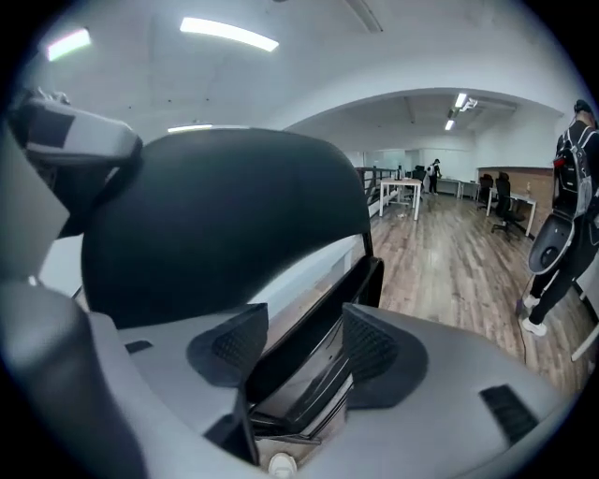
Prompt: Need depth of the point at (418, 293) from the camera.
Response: 91.3cm

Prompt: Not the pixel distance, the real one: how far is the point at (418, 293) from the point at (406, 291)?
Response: 10.6cm

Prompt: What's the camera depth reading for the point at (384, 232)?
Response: 201.9cm

